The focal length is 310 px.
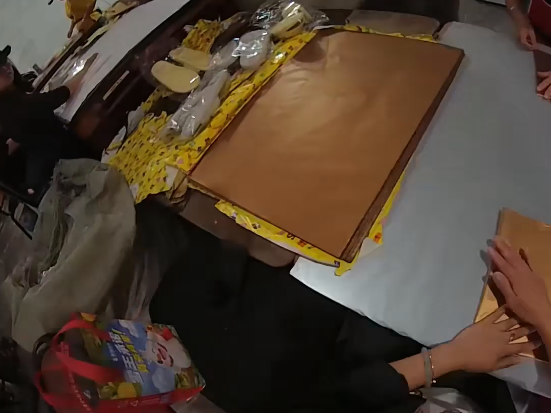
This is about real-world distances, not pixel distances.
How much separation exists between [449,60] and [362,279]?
0.657 meters

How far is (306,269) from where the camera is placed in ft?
1.870

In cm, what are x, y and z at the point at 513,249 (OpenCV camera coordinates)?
(40.0, 6.7, 40.6)

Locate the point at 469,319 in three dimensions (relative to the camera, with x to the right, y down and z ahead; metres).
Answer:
(0.313, 0.186, 0.411)

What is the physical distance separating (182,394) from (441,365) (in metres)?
0.520

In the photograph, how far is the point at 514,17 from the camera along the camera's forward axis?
2.066ft

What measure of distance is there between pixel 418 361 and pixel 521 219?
33.8 cm

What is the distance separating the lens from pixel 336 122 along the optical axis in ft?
2.337

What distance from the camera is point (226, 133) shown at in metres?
0.856

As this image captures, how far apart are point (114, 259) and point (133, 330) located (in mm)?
231

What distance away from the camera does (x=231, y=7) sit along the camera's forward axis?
51.69 inches

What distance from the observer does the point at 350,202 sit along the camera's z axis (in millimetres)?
795

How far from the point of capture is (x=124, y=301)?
760 millimetres

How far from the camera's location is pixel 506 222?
1.463 feet

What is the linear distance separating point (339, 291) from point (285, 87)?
616 millimetres

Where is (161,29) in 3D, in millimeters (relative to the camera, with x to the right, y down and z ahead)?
(-530, -758, 1115)

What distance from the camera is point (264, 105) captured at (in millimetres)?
854

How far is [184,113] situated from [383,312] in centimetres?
78.5
